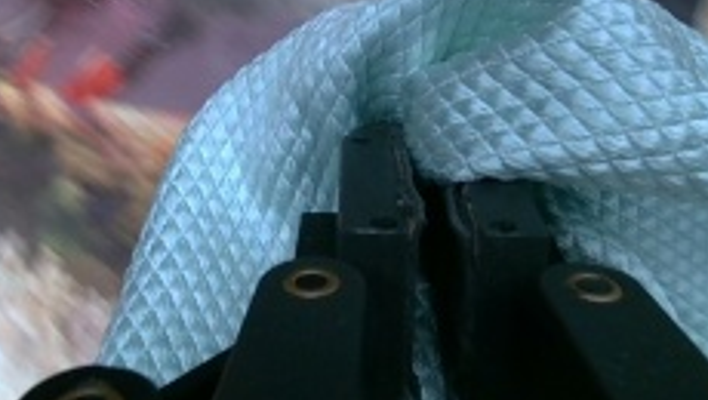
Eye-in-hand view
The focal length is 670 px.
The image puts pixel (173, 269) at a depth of 3.6 inches.
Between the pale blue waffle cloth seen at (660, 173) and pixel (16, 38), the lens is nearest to the pale blue waffle cloth seen at (660, 173).
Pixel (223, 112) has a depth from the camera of 3.9 inches.
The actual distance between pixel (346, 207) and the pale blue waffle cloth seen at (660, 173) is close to 1.7 inches.
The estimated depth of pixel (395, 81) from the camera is 3.8 inches.
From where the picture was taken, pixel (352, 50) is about 3.7 inches away.
